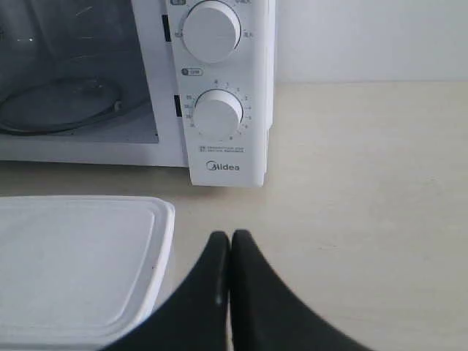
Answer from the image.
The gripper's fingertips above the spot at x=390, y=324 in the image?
Yes.

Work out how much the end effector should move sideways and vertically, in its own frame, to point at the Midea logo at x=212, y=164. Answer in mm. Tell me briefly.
Shift 18 mm to the left and 64 mm down.

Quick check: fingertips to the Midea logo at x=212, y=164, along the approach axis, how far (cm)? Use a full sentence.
Moving straight along its axis, the tool tip reaches the level of the Midea logo at x=212, y=164 after 25.2 cm.

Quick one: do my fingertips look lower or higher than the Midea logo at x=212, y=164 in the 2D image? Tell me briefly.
The fingertips are lower in the 2D image.

